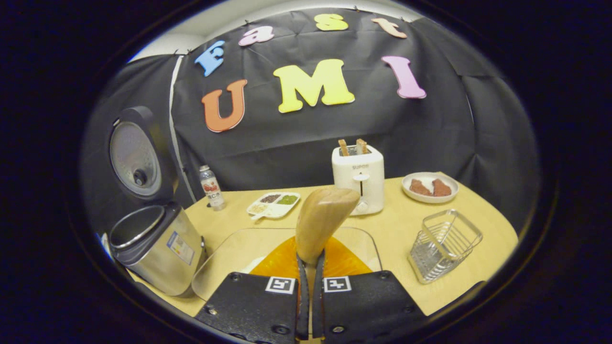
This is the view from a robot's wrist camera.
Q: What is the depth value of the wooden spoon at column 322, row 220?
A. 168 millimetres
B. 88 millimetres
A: B
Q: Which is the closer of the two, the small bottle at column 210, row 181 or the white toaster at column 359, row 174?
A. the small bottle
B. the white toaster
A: B
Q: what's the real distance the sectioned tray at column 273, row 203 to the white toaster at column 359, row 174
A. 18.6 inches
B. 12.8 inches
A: B
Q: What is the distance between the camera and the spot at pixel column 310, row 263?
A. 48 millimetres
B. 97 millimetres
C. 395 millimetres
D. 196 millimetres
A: B
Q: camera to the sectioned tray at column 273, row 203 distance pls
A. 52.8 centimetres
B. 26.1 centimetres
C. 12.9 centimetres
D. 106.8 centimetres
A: A
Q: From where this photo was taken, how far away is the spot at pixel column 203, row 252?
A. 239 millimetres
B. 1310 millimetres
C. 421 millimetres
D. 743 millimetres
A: A
